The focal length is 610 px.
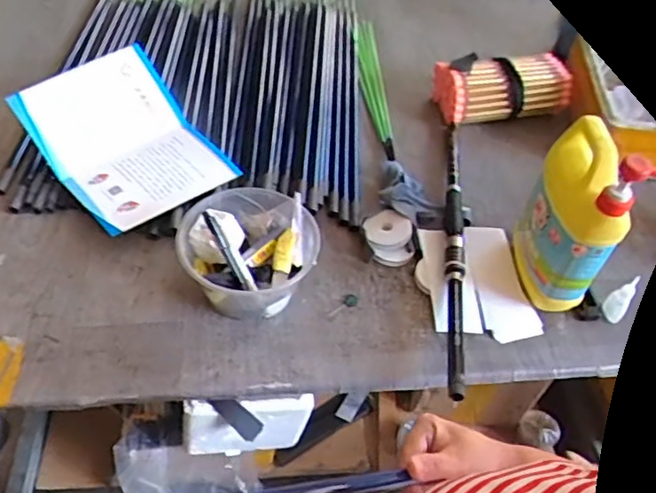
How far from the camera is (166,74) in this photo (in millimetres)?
1363

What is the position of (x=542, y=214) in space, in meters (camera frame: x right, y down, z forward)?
(0.265, -0.040, 0.759)

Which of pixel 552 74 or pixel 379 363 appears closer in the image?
pixel 379 363

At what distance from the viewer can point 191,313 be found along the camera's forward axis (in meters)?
0.770

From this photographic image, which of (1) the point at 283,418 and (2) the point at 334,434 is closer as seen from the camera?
(1) the point at 283,418

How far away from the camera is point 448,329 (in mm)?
764

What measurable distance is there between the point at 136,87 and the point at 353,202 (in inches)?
14.72

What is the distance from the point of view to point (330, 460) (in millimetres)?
1317

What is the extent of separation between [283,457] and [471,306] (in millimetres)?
717

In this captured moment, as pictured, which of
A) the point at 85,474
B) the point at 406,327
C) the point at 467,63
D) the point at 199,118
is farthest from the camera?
the point at 199,118

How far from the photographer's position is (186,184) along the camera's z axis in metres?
0.886

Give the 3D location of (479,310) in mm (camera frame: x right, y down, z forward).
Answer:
(192, 82, 783)

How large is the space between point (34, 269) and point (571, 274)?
67.0 centimetres

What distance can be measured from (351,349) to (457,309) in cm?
14.3

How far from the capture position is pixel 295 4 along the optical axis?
1.346m

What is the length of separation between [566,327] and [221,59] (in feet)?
3.258

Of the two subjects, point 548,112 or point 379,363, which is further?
point 548,112

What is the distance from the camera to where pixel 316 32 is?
1443 millimetres

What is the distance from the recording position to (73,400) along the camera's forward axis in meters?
0.684

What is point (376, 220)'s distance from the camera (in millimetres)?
860

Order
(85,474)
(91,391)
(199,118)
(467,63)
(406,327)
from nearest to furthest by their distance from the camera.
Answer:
1. (91,391)
2. (406,327)
3. (467,63)
4. (85,474)
5. (199,118)

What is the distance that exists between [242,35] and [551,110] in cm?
71.2

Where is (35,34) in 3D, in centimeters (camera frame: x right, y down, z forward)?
(-57.9, -42.0, 121.5)
